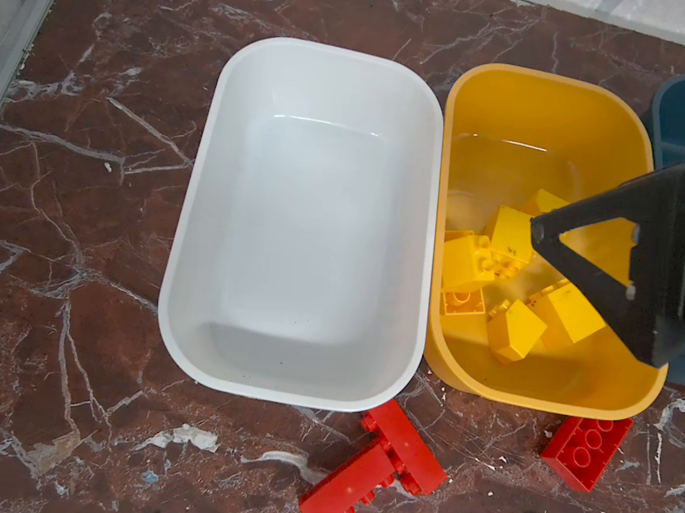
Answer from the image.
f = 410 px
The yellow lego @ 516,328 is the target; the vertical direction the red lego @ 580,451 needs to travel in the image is up.
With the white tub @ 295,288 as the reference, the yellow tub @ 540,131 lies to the right in the picture.
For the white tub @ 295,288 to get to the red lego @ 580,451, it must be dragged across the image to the right.
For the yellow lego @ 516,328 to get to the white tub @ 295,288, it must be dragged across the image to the left.
